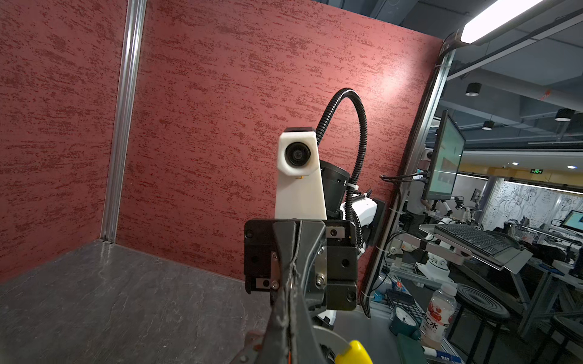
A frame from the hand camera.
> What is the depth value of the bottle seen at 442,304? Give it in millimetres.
The bottle seen at 442,304 lies at roughly 667 mm from the camera.
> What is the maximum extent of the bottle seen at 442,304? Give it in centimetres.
The overall length of the bottle seen at 442,304 works out to 20.2 cm.
